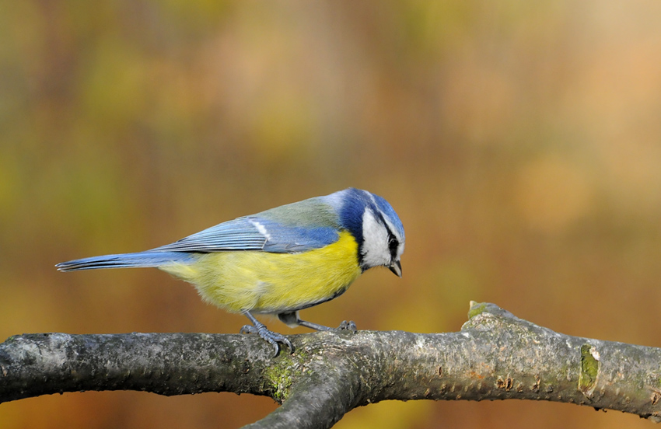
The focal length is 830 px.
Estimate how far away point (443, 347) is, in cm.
23.4
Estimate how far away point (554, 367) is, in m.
0.238
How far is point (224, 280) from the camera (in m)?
0.264
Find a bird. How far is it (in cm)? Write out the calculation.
Position in the image: (279, 259)
Opposite edges: (58, 268), (403, 240)
Apparent span = √((403 − 58)² + (268 − 240)²) = 346 px
Actual span ≈ 11.2 cm
Depth = focal length × actual span ÷ apparent span = 830 × 11.2 ÷ 346 = 26.9 cm
